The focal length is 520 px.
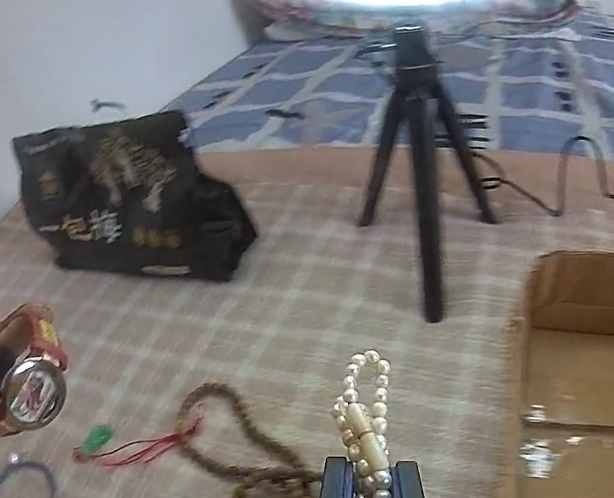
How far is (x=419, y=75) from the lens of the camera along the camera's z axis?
0.324 meters

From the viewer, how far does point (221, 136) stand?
2.396 feet

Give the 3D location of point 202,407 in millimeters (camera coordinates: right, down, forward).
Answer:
(-71, 103, 329)

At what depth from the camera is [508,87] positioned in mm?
745

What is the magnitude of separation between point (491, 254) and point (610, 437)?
189 millimetres

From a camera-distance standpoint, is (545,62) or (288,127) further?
(545,62)

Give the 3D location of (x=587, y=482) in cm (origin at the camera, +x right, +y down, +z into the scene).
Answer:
(14.8, 12.0, 22.5)

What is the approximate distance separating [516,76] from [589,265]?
1.978ft

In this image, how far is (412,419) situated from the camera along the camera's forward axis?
28.9cm

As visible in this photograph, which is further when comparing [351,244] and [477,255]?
[351,244]

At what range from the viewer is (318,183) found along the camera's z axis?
53.6 cm

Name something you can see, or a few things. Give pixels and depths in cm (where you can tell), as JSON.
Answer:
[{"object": "pearl necklace", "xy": [362, 405]}, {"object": "black printed bag", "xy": [130, 207], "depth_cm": 43.4}, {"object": "brown bead necklace", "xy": [240, 468]}, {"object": "black tripod", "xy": [417, 148], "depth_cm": 34.0}]

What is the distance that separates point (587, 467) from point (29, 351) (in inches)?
11.03

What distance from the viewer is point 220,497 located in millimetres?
271

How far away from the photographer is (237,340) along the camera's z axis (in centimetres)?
37.4

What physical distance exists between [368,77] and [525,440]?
70.2 centimetres

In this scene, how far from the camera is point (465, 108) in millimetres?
692

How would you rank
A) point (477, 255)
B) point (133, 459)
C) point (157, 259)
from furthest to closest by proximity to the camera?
point (157, 259), point (477, 255), point (133, 459)
